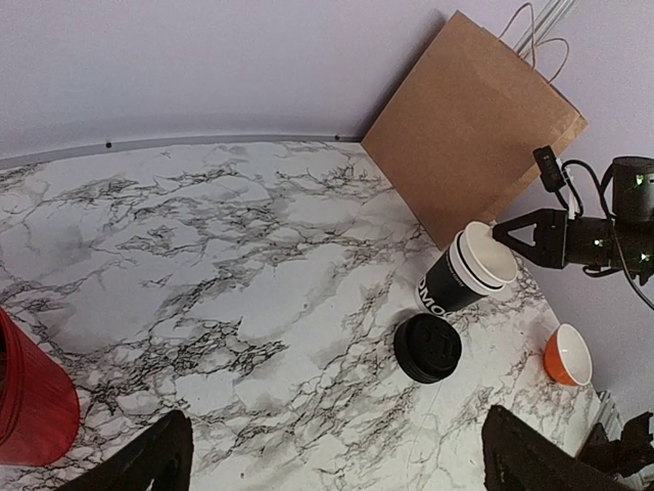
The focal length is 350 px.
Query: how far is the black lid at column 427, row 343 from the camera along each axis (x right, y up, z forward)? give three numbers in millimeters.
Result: 114, -110, 396
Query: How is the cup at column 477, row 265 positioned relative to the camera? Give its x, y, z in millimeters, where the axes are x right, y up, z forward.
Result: 164, -15, 368
